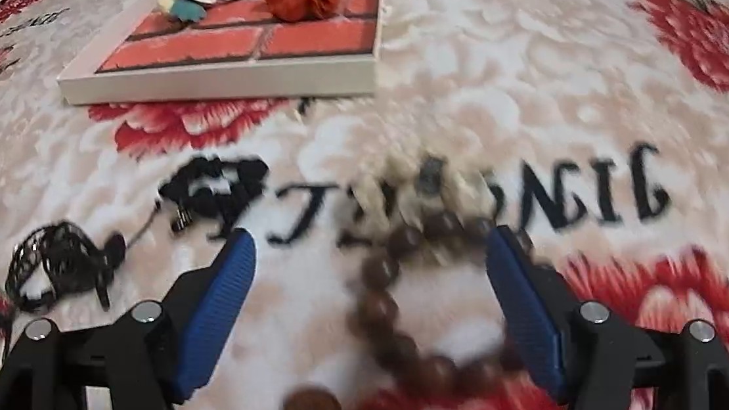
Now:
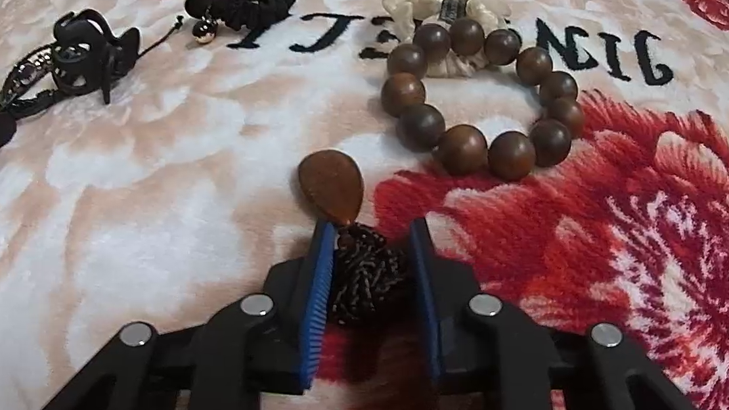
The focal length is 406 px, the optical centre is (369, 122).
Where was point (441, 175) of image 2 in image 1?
[414, 395]
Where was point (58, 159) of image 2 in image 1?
hidden
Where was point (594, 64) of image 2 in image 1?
[583, 213]
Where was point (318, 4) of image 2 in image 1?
[292, 171]
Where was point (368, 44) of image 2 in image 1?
[345, 225]
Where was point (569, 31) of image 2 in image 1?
[558, 170]
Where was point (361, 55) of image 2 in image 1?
[338, 243]
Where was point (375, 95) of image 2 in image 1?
[352, 308]
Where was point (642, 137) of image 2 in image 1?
[625, 303]
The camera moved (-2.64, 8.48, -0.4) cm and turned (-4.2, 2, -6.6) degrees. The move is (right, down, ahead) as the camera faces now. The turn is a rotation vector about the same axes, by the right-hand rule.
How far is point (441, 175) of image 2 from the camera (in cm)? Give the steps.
Same point in image 1: (414, 395)
Lens distortion: too large to triangulate
Depth by eye ≈ 15.3 cm
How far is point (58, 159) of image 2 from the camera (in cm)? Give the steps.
Same point in image 1: hidden, so can't triangulate
Depth by eye ≈ 14.3 cm
